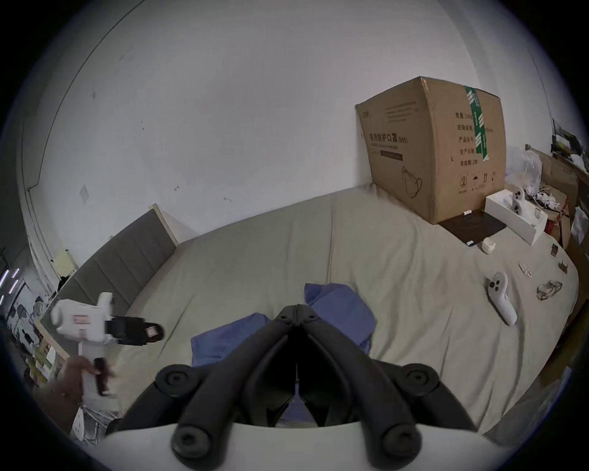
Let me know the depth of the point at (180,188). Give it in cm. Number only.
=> 101.2
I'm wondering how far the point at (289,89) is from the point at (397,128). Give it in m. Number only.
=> 0.625
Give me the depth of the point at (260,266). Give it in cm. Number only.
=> 60.6
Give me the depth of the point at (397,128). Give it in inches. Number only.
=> 20.5
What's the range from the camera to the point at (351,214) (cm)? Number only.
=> 72.2
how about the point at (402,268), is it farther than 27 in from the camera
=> no
